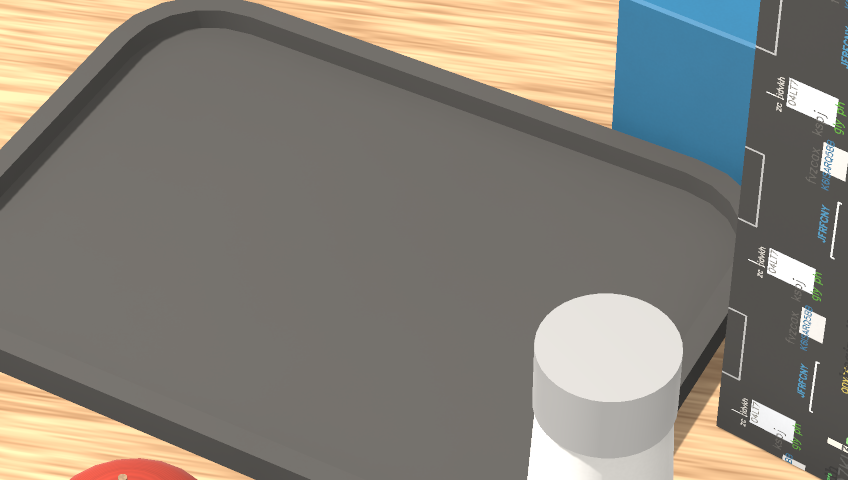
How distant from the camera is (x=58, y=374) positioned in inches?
33.86

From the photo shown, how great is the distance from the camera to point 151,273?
902mm

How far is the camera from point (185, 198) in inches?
36.46

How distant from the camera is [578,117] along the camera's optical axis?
0.94 metres

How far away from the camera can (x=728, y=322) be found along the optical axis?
825 millimetres

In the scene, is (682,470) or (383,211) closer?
(682,470)

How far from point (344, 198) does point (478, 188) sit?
0.146 feet

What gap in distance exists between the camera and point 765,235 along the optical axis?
0.79m

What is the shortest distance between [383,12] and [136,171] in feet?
0.39

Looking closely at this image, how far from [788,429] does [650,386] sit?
28.7 cm

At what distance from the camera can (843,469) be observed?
0.83 meters

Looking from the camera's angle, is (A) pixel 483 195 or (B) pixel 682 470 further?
(A) pixel 483 195

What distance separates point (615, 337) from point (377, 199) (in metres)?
0.36

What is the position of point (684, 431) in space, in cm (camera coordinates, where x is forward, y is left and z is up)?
(85.7, -7.9, -5.8)

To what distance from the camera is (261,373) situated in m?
0.87

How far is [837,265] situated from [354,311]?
17.5 centimetres

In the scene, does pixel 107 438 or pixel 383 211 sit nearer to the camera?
pixel 107 438

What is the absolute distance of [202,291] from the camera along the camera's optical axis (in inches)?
35.27

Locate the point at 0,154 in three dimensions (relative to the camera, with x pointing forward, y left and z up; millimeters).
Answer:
(930, 140, 28)

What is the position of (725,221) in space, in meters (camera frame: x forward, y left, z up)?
(0.917, -0.098, 0.006)

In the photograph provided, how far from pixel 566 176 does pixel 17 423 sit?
0.662 feet
